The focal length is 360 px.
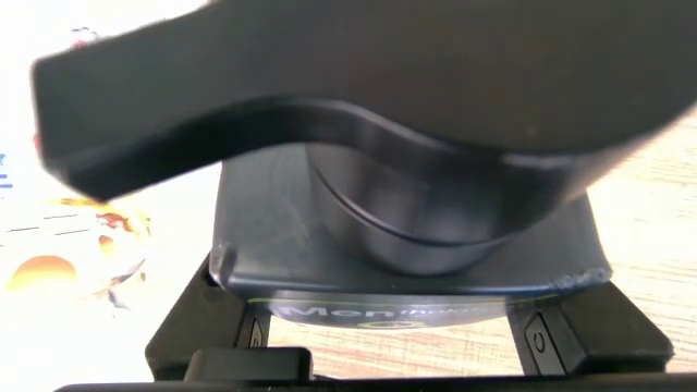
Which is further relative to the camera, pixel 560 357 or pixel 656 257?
pixel 656 257

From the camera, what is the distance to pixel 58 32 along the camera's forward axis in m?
0.266

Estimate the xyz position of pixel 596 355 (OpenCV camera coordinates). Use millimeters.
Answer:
(47, 30, 66)

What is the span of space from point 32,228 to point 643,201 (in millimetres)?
361

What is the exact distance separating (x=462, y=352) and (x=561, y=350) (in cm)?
17.3

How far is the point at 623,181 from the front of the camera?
220 mm

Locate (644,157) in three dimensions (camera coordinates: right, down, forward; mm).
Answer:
(186, -24, 219)

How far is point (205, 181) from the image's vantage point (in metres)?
0.231

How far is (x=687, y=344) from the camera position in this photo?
0.686 feet

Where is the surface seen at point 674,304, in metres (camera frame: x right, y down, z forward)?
(0.197, 0.066, 0.211)

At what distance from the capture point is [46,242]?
0.197m

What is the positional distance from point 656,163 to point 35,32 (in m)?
0.432

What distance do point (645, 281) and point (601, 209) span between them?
5.0 centimetres

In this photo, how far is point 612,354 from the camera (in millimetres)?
66

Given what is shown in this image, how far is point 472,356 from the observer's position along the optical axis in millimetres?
228

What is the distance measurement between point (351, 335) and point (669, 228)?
0.210m

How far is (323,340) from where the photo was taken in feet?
0.798

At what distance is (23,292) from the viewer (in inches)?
7.14

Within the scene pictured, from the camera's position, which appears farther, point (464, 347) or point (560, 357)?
point (464, 347)
